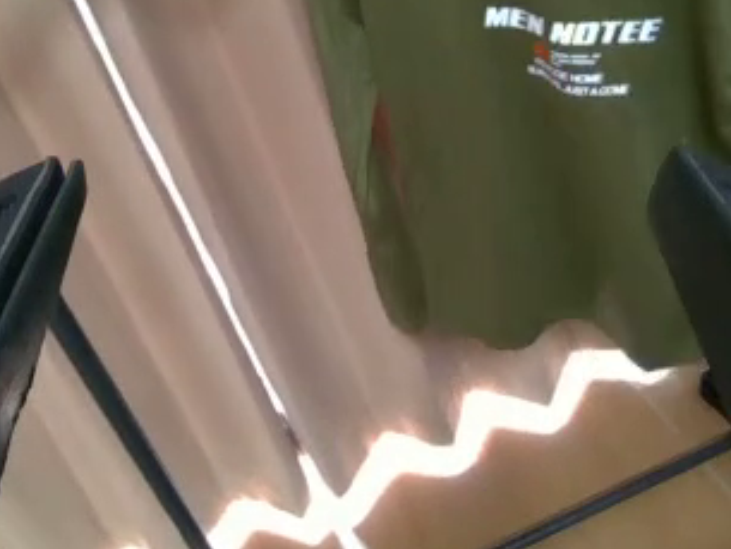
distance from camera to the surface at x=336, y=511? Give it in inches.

44.0 inches or so.

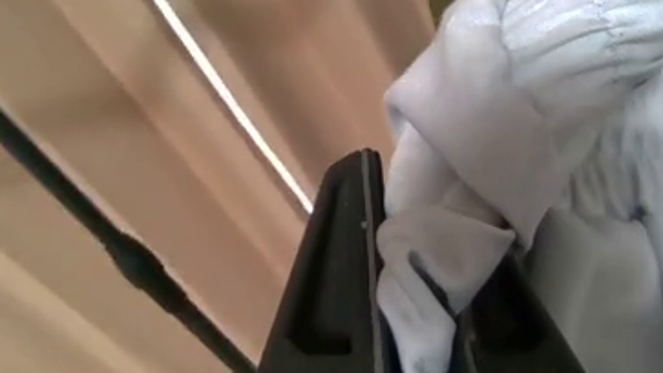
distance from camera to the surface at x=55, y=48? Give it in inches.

24.3 inches or so.

